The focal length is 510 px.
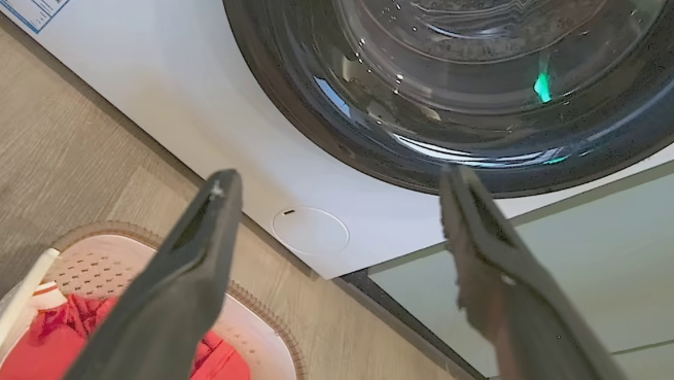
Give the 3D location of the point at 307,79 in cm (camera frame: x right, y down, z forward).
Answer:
(-3.0, -11.0, 49.5)

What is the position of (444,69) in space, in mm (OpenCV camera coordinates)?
(111, -125, 508)

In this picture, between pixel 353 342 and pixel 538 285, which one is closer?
pixel 538 285

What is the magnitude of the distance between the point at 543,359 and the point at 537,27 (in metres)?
0.468

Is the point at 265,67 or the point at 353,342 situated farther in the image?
the point at 353,342

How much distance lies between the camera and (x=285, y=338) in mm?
542

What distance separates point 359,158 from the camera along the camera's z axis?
55.1cm

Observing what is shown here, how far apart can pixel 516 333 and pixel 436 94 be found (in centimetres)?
46.6

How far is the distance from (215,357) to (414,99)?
33.0 centimetres

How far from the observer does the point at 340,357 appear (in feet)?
2.769

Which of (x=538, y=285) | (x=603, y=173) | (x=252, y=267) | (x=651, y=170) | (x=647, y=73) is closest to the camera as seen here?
(x=538, y=285)

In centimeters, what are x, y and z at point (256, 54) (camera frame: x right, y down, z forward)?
(-7.8, -13.1, 47.8)

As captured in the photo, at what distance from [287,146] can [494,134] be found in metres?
0.242

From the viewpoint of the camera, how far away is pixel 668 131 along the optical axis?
468mm

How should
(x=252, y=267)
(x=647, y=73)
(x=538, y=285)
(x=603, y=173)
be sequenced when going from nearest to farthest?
(x=538, y=285) < (x=647, y=73) < (x=603, y=173) < (x=252, y=267)

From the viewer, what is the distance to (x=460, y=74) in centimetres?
51.0

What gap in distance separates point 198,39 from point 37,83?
8.38 inches

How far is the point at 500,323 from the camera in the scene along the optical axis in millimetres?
78

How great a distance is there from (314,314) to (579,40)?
564 mm

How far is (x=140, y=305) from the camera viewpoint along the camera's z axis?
0.083 meters

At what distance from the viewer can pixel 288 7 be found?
1.471 ft

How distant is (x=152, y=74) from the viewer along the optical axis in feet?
1.852

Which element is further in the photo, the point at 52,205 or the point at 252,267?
the point at 252,267
